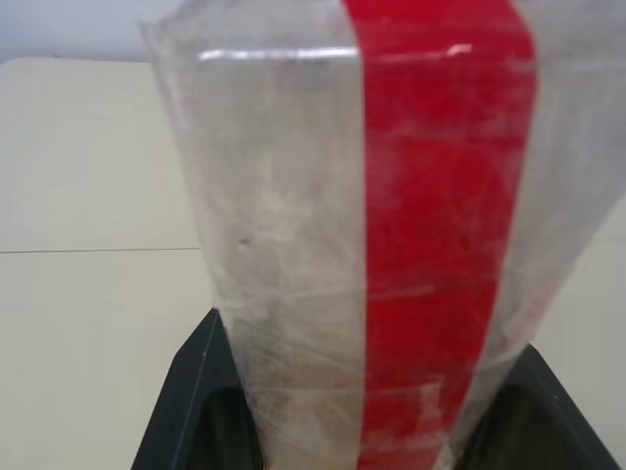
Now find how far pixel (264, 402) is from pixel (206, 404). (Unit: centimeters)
1.0 centimeters

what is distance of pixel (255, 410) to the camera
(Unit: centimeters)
6.5 centimeters

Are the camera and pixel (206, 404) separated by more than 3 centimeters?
Yes

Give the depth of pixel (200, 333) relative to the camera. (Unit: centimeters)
7.1 centimeters

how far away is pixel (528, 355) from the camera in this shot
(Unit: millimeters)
72 millimeters

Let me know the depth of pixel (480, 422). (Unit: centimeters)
6.8 centimeters

